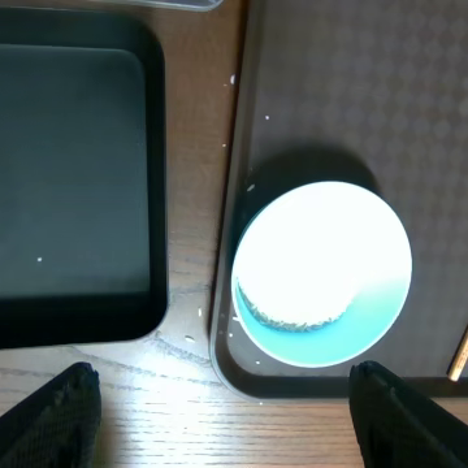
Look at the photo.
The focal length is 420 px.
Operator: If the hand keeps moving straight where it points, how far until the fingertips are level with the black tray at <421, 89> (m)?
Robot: 0.248 meters
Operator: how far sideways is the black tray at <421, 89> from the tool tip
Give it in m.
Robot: Right by 0.145 meters
